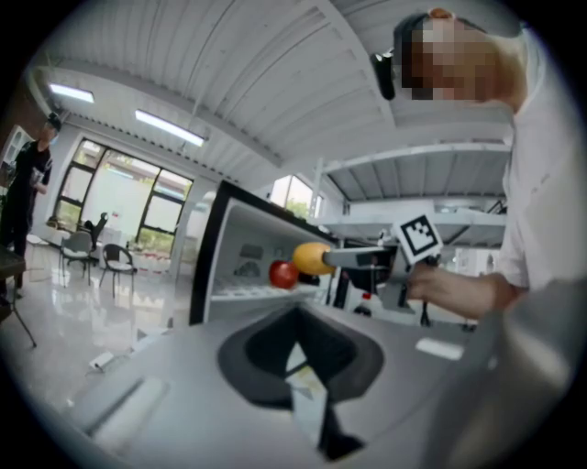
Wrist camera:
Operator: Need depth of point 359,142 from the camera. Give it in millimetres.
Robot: Point 359,142 sits about 1602 millimetres away.
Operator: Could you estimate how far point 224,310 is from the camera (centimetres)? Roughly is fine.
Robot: Looks like 38 centimetres.
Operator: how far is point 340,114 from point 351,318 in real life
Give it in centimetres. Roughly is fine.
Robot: My estimate is 206 centimetres.
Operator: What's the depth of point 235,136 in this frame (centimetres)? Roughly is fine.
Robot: The camera is 179 centimetres from point 235,136.
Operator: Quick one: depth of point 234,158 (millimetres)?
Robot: The camera is 2647 millimetres from point 234,158.
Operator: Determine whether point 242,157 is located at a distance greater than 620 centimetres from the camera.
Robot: No
